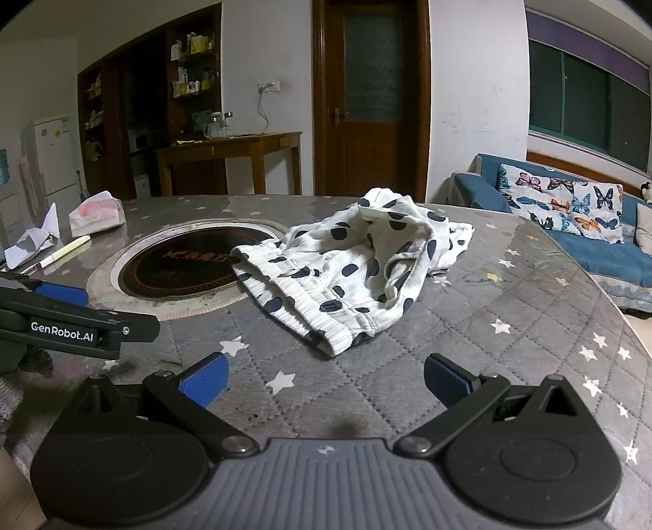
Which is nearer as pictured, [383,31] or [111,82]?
[383,31]

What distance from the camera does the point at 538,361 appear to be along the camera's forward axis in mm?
207

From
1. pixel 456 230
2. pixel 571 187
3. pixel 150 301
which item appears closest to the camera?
pixel 150 301

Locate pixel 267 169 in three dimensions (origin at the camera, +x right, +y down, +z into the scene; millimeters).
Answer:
(-477, -934, 2362)

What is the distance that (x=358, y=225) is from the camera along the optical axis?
397mm

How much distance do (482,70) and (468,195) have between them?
1149mm

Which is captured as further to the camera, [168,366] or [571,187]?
[571,187]

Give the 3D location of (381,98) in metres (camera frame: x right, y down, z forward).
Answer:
(0.448, -1.474, 2.089)

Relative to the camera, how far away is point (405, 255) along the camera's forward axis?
0.900 ft

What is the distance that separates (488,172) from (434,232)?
1.983 m

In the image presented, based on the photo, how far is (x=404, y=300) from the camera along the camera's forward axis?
9.82 inches

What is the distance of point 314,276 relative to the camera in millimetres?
299

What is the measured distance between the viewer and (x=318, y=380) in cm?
20.8

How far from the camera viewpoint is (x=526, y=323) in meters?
0.253

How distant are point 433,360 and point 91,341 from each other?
0.566ft

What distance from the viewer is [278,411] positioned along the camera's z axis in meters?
0.184

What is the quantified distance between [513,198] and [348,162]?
135.0 cm

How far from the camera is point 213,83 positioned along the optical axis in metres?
2.139

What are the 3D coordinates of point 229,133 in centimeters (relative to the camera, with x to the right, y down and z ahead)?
(-71.4, -110.9, 198.2)

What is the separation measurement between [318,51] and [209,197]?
1.862 metres

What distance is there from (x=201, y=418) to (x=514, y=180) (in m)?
2.197

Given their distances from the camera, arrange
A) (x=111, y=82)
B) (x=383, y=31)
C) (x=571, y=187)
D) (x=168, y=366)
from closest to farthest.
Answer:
(x=168, y=366) < (x=571, y=187) < (x=383, y=31) < (x=111, y=82)

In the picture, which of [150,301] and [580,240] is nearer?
[150,301]
